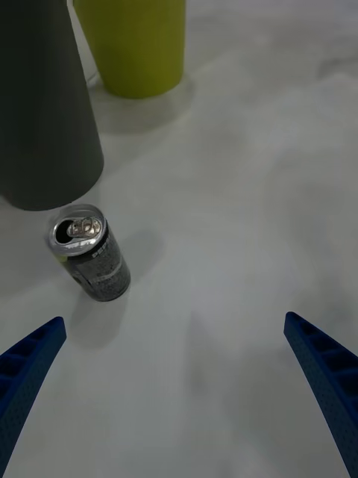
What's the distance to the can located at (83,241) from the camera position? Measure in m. 0.238
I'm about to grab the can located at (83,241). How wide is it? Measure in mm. 49
